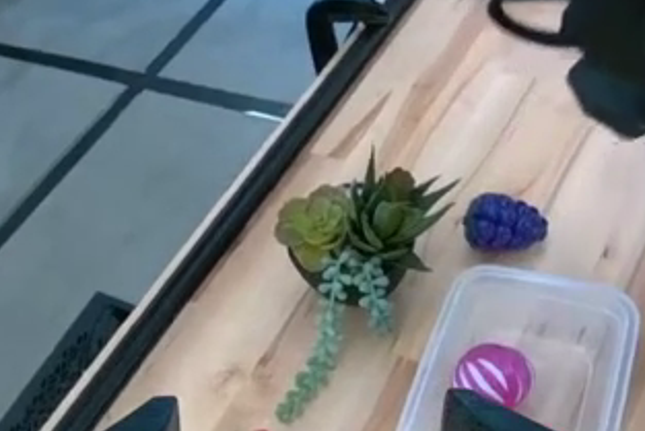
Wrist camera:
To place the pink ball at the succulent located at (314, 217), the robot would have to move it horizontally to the left in the image.
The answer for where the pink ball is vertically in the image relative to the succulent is down.
